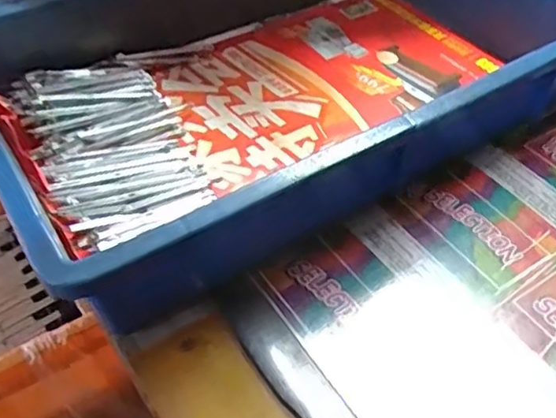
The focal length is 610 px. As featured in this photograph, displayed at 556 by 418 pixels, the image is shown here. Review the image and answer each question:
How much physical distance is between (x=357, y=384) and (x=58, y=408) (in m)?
0.343

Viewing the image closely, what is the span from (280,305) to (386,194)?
4.47 inches

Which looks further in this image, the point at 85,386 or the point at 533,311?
the point at 85,386

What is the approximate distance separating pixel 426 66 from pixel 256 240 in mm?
272

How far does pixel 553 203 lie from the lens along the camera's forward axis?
0.405 m

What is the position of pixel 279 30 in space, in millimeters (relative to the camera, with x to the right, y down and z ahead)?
(2, -167, 577)

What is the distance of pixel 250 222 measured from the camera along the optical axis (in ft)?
1.110

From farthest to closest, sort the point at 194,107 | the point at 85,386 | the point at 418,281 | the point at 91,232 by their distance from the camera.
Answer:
the point at 85,386 → the point at 194,107 → the point at 91,232 → the point at 418,281

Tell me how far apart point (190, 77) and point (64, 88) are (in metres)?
0.099

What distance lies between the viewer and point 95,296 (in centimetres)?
30.9

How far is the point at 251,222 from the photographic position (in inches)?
13.32

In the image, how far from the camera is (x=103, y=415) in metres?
0.601

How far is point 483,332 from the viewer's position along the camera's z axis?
34.0cm

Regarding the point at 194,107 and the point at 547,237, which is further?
the point at 194,107

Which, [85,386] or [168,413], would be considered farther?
[85,386]

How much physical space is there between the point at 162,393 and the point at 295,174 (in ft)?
0.455

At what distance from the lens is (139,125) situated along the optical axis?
473 mm

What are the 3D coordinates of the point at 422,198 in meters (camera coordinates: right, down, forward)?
(0.103, -0.008, 0.423)

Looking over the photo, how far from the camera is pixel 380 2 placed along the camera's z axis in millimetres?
611

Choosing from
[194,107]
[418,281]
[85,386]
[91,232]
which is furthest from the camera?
[85,386]

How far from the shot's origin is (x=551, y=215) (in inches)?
15.62

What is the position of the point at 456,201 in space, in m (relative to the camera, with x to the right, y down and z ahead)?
(0.125, -0.005, 0.414)

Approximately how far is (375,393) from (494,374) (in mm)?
67
